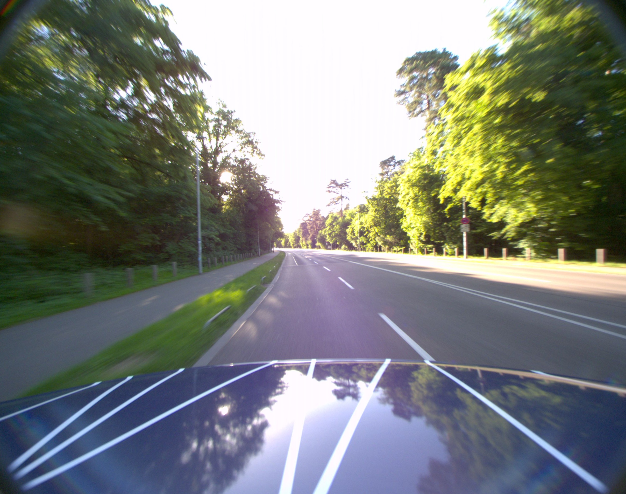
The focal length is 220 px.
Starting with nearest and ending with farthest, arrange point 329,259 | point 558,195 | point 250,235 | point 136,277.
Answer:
point 136,277 → point 558,195 → point 329,259 → point 250,235

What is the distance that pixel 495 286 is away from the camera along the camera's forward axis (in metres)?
7.81

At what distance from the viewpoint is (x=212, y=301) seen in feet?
21.8

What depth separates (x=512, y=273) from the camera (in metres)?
10.4

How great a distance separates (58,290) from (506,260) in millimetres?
24701

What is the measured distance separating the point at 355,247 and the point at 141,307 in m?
57.2

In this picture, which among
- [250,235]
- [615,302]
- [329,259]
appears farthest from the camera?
[250,235]

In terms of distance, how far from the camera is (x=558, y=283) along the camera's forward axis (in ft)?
25.6

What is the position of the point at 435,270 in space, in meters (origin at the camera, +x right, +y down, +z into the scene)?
(6.89, 1.21, 12.47)

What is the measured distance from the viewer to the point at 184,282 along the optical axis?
11184 mm

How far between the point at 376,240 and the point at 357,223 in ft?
21.1

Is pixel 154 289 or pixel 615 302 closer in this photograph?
pixel 615 302

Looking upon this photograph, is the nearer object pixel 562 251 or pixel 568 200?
pixel 568 200

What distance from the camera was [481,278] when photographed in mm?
9441

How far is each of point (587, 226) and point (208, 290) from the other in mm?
21065

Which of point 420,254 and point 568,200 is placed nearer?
point 568,200

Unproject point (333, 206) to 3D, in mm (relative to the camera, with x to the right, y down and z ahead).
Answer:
(6759, -15272, 78985)

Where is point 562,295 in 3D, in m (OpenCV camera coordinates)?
(7.08, 1.32, 6.27)

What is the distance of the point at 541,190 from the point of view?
37.1 feet

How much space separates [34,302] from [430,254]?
31.1m

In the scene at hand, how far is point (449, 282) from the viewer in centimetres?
893

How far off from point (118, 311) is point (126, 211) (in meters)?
9.52

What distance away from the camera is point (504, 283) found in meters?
8.23
